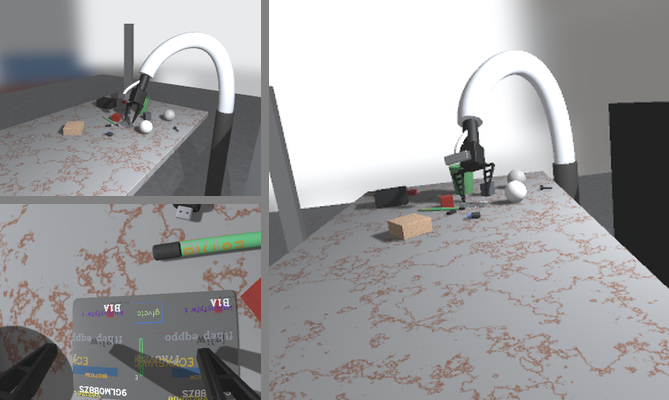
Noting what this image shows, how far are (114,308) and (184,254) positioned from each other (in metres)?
0.045

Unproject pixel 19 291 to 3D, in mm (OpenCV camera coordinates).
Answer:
(-72, -6, 145)

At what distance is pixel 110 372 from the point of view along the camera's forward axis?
0.395 feet

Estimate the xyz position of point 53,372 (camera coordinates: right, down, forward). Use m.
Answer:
(-0.045, 0.041, 0.130)

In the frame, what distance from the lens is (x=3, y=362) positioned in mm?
142

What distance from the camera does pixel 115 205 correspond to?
134 mm

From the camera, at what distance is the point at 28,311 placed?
0.462ft

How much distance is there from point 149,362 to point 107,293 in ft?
0.138

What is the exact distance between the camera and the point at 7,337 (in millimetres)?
143

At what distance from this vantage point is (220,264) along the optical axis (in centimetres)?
11.3

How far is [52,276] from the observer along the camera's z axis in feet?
0.456

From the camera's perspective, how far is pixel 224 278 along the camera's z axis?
11.2 cm

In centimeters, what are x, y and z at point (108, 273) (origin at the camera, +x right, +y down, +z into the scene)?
(-1.2, -1.5, 12.9)

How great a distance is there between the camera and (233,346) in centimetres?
10.6
